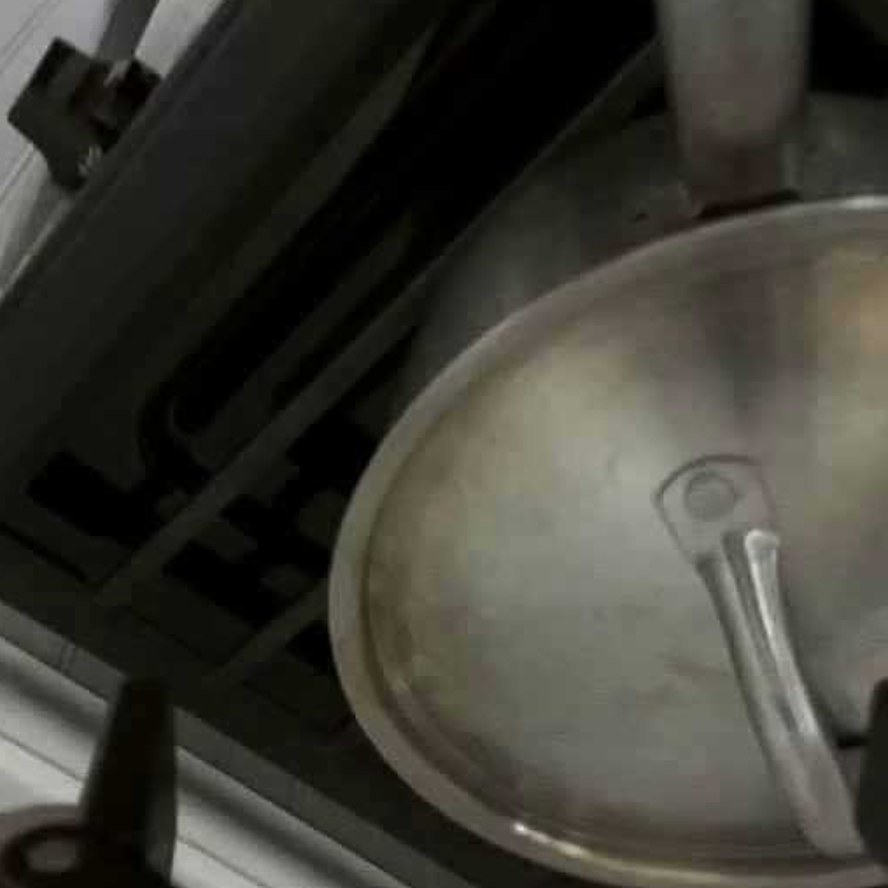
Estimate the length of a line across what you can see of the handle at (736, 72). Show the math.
Actual size ~ 2.1 cm
Opposite edges: (668, 72), (806, 72)
Apparent size = 806 - 668 = 138 px
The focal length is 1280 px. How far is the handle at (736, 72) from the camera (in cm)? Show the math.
Depth = focal length * actual size / apparent size = 1280 * 2.1 / 138 = 19.5 cm
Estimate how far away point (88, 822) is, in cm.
12.2
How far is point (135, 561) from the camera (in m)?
0.404
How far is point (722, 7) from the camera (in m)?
0.194
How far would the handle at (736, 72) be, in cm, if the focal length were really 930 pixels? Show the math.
Depth = focal length * actual size / apparent size = 930 * 2.1 / 138 = 14.2 cm
